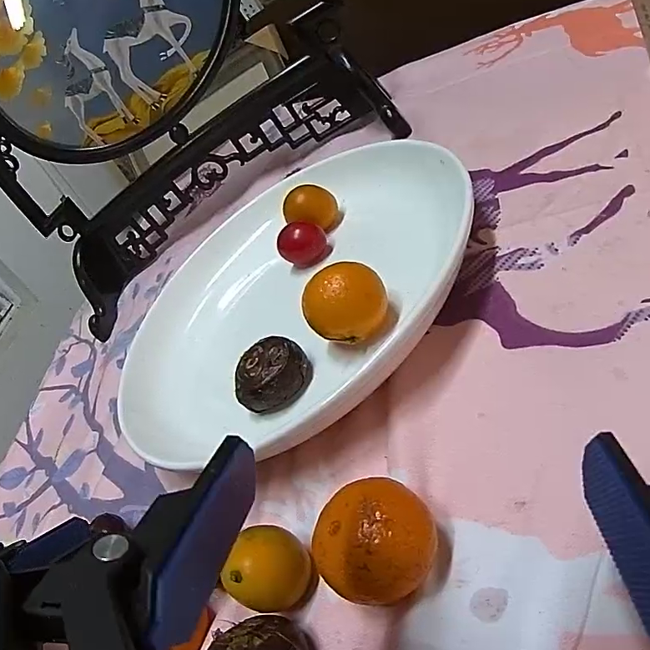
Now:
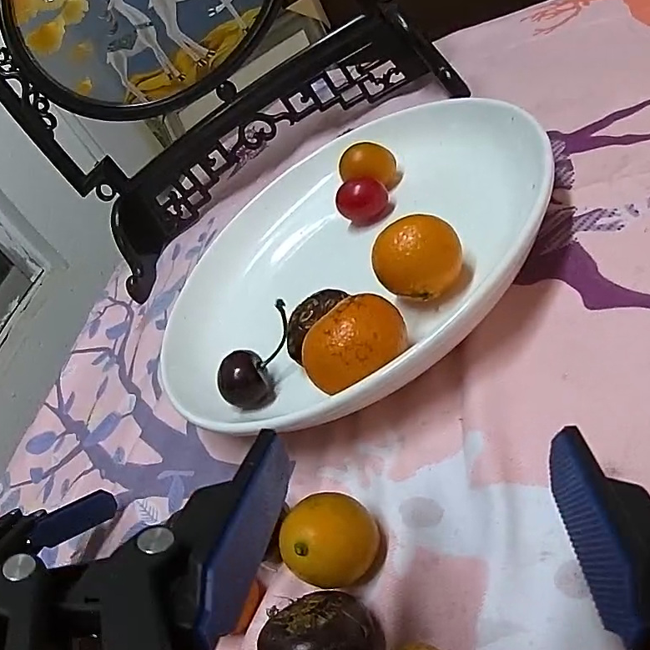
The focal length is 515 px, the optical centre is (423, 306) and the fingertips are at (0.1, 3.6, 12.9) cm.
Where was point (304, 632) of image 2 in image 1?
out of view
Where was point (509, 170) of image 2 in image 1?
[436, 212]
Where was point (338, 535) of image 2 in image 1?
[271, 565]
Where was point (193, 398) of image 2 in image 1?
[149, 439]
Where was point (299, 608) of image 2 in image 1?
[239, 630]
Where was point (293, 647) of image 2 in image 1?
out of view
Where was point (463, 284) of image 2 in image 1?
[389, 327]
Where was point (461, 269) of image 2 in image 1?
[386, 313]
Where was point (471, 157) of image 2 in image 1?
[403, 198]
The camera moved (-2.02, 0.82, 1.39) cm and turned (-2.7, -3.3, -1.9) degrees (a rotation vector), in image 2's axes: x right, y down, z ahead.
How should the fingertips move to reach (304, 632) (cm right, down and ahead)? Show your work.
Same point in image 1: out of view, so can't triangulate
Estimated depth ≈ 13.2 cm
Right of the camera ≈ -3.6 cm
Down from the camera ≈ 10.0 cm
From the fingertips = (right, down, depth) - fingertips = (-3.6, 10.0, 13.2) - (0.1, 3.6, 12.9) = (-3.7, 6.4, 0.3) cm
Is that point where the fingertips would close? no
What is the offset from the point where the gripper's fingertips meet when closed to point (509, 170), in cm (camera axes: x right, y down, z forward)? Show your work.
Same point in image 1: (436, 212)
Lens distortion: too large to triangulate
Estimated depth ≈ 27.4 cm
Right of the camera ≈ 4.7 cm
Down from the camera ≈ -7.5 cm
From the fingertips = (right, down, depth) - fingertips = (4.7, -7.5, 27.4) - (0.1, 3.6, 12.9) = (4.6, -11.1, 14.5) cm
Is that point where the fingertips would close? no
